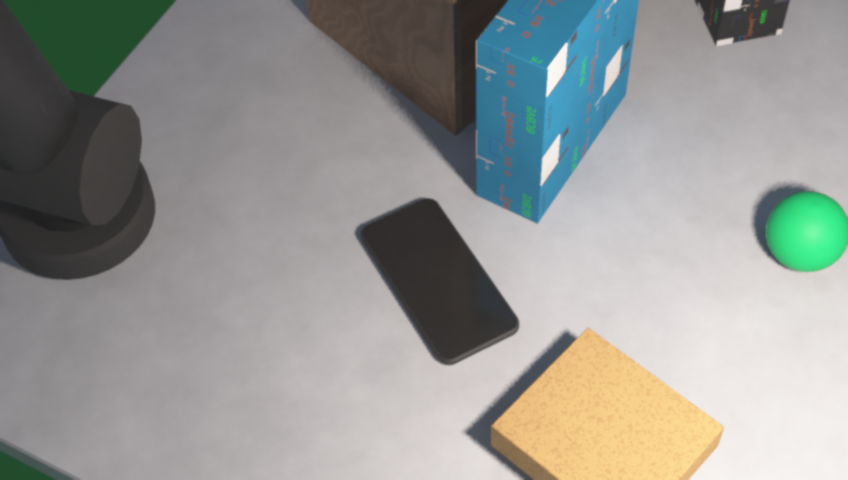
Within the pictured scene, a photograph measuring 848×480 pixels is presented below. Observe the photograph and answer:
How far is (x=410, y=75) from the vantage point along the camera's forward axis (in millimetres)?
1212

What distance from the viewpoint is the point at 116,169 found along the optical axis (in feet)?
3.60

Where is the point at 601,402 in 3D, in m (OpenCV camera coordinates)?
(0.135, 0.123, 1.022)

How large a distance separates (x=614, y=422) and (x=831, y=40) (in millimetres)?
479

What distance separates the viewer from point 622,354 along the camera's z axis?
1.04 metres

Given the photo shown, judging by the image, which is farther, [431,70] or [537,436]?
[431,70]

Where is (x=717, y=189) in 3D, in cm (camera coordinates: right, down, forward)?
(25.6, -4.4, 117.4)

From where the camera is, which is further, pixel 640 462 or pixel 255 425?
pixel 255 425

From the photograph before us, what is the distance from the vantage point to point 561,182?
116.9 cm

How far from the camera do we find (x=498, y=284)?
44.30 inches

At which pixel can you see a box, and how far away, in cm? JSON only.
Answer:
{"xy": [604, 421], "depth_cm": 101.2}

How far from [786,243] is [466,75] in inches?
13.34

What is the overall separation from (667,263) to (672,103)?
17.7cm

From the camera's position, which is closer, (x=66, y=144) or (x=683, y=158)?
(x=66, y=144)

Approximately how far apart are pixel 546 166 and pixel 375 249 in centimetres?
16.1

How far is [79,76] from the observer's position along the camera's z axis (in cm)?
223.5

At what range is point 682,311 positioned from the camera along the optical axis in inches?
43.49

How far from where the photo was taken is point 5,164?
1045mm
